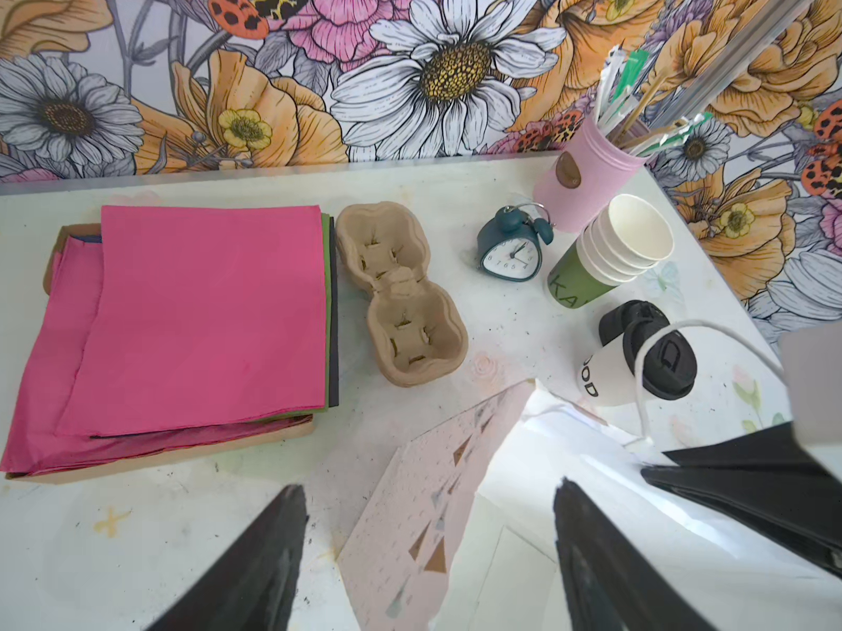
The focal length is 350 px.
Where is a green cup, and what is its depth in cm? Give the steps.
Pixel: (577, 283)
Endpoints: (560, 259), (593, 298)
Size in the image = √((593 − 560)² + (298 − 259)²) = 51 px
Actual size ≈ 6.7 cm
Distance = focal length × actual size / size in the image = 350 × 6.7 / 51 = 46.0 cm
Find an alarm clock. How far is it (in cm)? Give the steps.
Pixel: (510, 235)
Endpoints: (484, 226), (541, 250)
Size in the image = √((541 − 484)² + (250 − 226)²) = 62 px
Actual size ≈ 8.4 cm
Distance = focal length × actual size / size in the image = 350 × 8.4 / 62 = 47.4 cm
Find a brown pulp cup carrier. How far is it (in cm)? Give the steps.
Pixel: (415, 325)
Endpoints: (373, 204), (432, 379)
Size in the image = √((432 − 373)² + (379 − 204)²) = 185 px
Actual size ≈ 21.1 cm
Distance = focal length × actual size / size in the image = 350 × 21.1 / 185 = 39.9 cm
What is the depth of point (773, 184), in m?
0.663
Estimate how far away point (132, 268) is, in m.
0.333
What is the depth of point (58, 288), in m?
0.311
